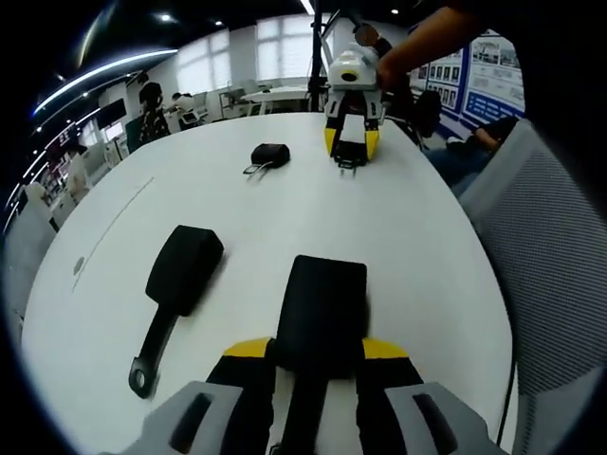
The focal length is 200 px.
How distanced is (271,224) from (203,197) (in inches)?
4.92

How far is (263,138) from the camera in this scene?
0.391 metres

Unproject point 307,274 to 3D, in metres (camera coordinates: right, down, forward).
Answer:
(-0.003, 0.018, 0.121)

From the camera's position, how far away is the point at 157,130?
168.9 centimetres

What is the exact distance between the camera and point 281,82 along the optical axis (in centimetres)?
280.8

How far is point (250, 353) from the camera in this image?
0.084 metres

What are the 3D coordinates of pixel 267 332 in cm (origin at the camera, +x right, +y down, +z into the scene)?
(-3.2, 6.1, 12.8)

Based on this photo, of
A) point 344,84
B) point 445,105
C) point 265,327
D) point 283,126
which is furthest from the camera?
point 445,105

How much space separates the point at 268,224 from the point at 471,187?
289 millimetres

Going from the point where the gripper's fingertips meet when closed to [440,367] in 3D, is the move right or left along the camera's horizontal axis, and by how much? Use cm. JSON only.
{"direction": "right", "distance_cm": 8.7}

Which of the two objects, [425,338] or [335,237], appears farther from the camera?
[335,237]

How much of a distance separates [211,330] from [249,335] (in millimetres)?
32

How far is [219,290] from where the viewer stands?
0.149 m

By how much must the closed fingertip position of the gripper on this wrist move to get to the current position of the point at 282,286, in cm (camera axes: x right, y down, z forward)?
(-2.8, -2.5, 3.7)

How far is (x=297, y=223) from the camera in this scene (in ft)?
0.658

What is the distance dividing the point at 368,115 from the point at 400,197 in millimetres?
153

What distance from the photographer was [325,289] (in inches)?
4.42

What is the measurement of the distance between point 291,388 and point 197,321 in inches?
3.41

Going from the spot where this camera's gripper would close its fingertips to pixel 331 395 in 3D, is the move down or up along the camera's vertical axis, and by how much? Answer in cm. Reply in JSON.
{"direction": "down", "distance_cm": 3.5}

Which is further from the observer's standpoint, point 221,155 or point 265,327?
point 221,155

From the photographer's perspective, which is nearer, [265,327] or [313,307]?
[313,307]

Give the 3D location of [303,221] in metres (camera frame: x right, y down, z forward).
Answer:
(-0.010, -0.023, 0.202)

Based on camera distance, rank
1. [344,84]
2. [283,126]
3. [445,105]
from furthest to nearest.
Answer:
[445,105]
[283,126]
[344,84]

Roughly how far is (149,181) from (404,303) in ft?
1.616

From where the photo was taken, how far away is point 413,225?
199 millimetres

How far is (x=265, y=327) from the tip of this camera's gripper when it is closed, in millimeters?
40

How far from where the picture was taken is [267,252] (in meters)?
0.176
